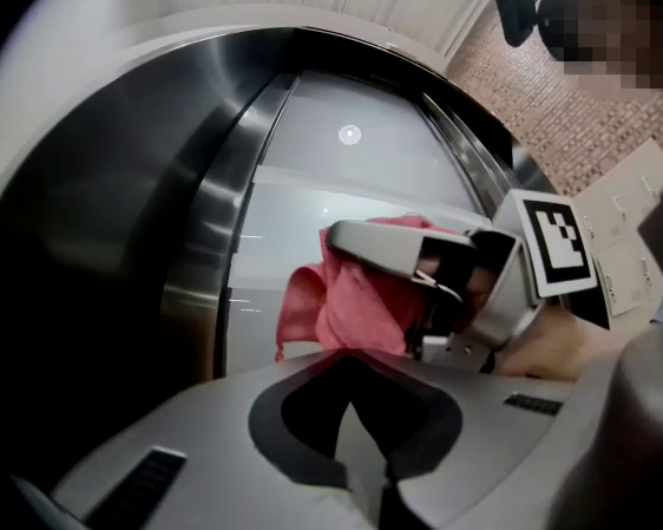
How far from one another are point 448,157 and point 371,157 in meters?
0.452

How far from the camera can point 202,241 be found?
0.776ft

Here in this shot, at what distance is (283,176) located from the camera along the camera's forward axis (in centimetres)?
32.8

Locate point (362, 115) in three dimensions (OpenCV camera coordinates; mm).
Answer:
(109, -548, 529)

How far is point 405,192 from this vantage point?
0.408 meters

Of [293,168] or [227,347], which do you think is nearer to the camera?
[227,347]

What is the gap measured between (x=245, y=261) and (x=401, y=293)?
22.2 centimetres

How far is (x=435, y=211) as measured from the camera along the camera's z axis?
0.417 m

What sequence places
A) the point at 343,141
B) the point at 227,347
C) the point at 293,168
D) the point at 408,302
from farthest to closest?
the point at 343,141 → the point at 293,168 → the point at 227,347 → the point at 408,302

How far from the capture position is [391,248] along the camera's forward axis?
0.351ft

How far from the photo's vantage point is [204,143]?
26.1cm

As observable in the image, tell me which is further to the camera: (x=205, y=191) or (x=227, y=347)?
(x=205, y=191)

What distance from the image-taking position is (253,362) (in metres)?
0.207

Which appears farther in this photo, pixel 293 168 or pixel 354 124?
pixel 354 124

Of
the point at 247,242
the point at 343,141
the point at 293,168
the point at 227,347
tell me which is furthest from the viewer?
the point at 343,141

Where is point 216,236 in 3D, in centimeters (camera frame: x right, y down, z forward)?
(-17.8, -4.3, 24.7)

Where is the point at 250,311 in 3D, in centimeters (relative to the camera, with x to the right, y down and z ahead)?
(-11.1, 6.3, 23.0)

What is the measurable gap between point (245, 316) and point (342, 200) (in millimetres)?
272

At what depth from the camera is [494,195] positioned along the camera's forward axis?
1.408 feet

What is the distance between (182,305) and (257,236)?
148 mm

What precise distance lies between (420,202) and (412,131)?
1.443 feet

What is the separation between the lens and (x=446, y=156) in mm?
591

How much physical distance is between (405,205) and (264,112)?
45.5 centimetres
